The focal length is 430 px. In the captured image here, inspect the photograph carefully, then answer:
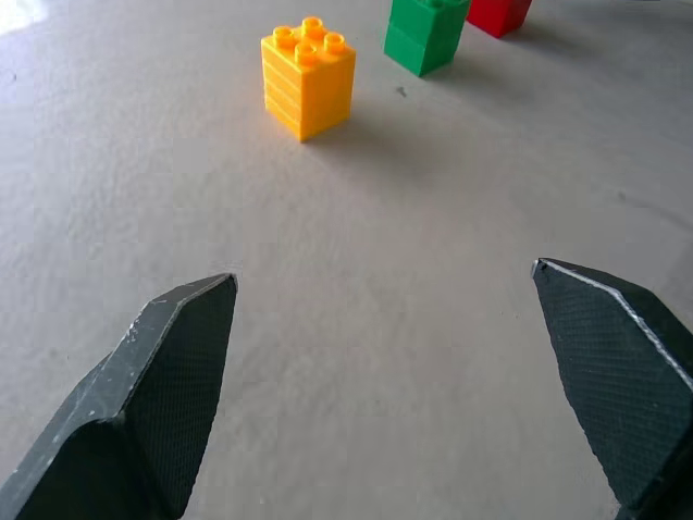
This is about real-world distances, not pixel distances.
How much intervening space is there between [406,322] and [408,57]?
16.5cm

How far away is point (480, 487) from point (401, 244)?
9.0 centimetres

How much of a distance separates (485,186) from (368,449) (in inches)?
5.05

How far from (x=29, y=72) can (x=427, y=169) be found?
20.6 centimetres

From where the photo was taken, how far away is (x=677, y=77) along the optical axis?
0.269 metres

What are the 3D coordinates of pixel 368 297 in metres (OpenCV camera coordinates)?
(0.008, 0.014, 0.159)

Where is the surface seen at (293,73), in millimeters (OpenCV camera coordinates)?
(-23, -81, 184)

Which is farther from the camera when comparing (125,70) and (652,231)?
(125,70)

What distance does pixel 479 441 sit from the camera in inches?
5.18

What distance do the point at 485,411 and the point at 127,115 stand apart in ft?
0.660

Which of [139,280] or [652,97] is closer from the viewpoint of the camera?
[139,280]

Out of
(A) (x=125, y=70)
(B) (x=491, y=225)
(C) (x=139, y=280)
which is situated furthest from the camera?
(A) (x=125, y=70)

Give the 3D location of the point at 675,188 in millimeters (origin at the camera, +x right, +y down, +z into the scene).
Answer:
(161, -35, 208)

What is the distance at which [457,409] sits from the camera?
5.39 inches

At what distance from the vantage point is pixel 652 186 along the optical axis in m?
0.208

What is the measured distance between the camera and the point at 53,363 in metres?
0.134

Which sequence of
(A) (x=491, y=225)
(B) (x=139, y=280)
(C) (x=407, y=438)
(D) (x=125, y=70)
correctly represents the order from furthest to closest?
(D) (x=125, y=70) > (A) (x=491, y=225) > (B) (x=139, y=280) > (C) (x=407, y=438)

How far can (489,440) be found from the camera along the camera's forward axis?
13.2cm

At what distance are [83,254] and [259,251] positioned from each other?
0.211 ft

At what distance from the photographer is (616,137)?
228mm

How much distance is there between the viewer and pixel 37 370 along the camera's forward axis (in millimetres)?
132

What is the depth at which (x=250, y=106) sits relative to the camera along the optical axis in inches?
8.49

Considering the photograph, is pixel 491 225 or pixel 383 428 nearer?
pixel 383 428
